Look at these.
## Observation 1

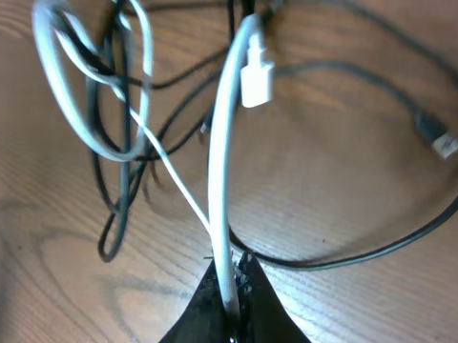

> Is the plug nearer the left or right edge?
right
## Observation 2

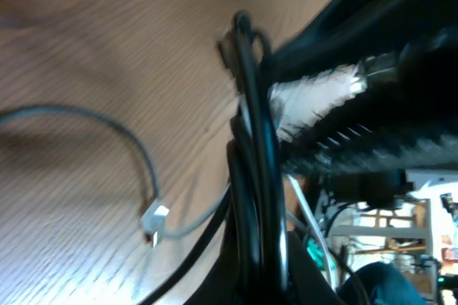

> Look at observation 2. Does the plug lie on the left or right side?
left
